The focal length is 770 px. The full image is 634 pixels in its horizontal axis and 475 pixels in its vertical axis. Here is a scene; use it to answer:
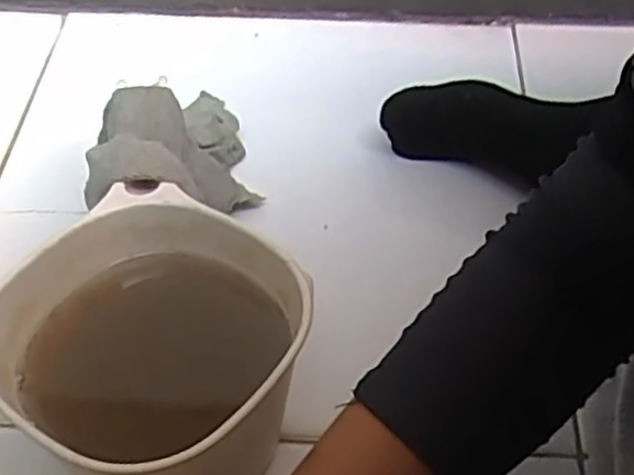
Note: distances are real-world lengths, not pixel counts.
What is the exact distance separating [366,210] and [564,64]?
0.246 metres

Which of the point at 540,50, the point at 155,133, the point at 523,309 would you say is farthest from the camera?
the point at 540,50

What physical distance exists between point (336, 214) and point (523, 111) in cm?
15.0

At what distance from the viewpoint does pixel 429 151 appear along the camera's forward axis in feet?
1.863

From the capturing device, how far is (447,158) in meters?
0.572

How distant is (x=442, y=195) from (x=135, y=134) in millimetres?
238

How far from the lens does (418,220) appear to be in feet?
1.853

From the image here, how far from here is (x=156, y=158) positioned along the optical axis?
42.3 centimetres

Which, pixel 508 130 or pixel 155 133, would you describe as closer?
pixel 155 133

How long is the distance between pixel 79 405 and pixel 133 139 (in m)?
0.150

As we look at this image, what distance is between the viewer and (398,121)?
553mm

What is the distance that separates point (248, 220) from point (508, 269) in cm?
25.8

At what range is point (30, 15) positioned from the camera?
69.9 centimetres

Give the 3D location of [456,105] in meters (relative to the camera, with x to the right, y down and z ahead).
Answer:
(0.098, -0.093, 0.543)

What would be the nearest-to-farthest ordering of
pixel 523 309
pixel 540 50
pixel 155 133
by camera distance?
pixel 523 309 < pixel 155 133 < pixel 540 50

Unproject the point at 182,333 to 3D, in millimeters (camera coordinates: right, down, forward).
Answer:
(-79, 56, 447)

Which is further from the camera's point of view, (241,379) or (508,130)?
(508,130)

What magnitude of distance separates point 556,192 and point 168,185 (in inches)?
7.98

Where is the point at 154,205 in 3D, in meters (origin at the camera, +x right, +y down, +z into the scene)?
(-0.087, -0.017, 0.408)

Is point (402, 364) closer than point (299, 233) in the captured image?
Yes

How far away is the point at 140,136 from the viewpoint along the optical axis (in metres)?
0.432

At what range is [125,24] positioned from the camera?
0.689m

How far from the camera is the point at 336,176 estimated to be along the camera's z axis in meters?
0.579
